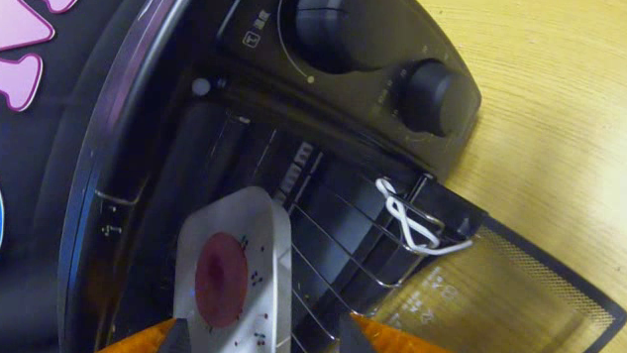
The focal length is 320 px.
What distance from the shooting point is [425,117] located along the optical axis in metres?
0.129

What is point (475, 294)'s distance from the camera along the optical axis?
17.2cm

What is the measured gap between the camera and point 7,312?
1.397ft

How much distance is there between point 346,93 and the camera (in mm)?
111

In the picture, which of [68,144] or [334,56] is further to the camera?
[68,144]

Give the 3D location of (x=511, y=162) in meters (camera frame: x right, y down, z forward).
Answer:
(0.129, -0.012, 0.182)

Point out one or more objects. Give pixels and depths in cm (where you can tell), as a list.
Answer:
- black toaster oven [257, 41]: 8.2 cm
- wooden table [591, 120]
- white square plate [245, 318]
- wire rack [341, 257]

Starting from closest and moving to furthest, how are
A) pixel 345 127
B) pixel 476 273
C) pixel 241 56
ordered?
1. pixel 241 56
2. pixel 345 127
3. pixel 476 273

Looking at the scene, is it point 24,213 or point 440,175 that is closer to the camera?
point 440,175

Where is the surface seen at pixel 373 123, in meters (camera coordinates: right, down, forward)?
(0.024, -0.024, 0.126)

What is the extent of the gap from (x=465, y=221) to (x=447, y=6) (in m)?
0.223

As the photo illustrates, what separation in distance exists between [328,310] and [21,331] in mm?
810

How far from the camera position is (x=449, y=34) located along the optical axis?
0.235 meters

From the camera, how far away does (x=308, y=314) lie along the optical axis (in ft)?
0.676

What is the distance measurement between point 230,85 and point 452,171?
0.176m

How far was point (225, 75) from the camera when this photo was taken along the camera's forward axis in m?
0.082

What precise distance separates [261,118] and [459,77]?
3.45 inches

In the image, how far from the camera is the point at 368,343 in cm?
11.3
